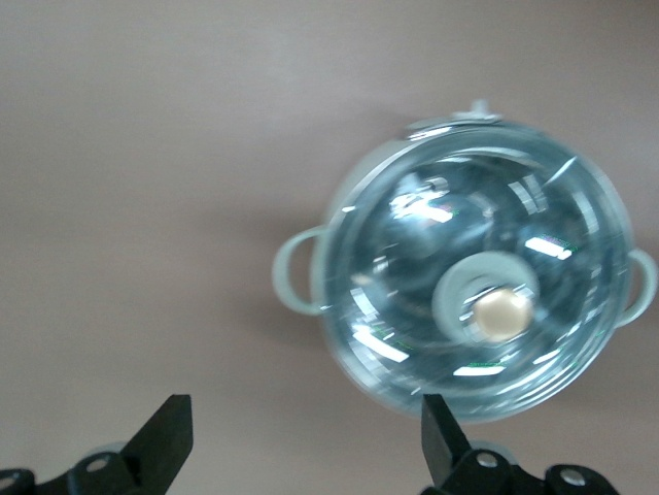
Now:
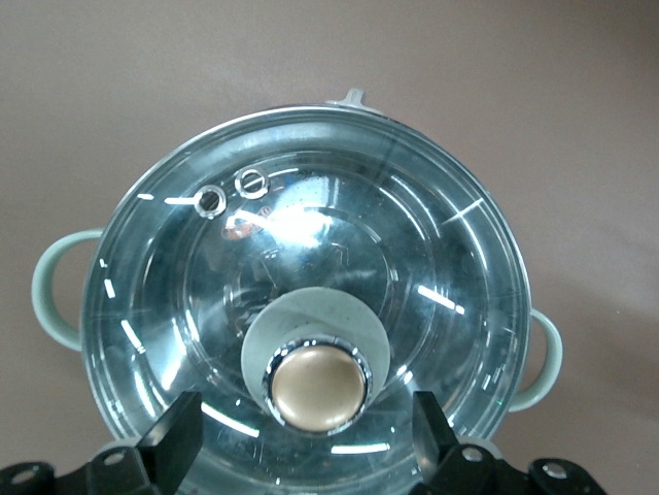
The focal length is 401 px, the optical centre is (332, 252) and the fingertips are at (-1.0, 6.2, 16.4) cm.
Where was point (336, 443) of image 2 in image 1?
[503, 354]
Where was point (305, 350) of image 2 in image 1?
[490, 292]
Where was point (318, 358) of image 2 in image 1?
[501, 296]
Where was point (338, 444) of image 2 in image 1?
[504, 355]
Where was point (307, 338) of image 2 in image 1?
[491, 285]
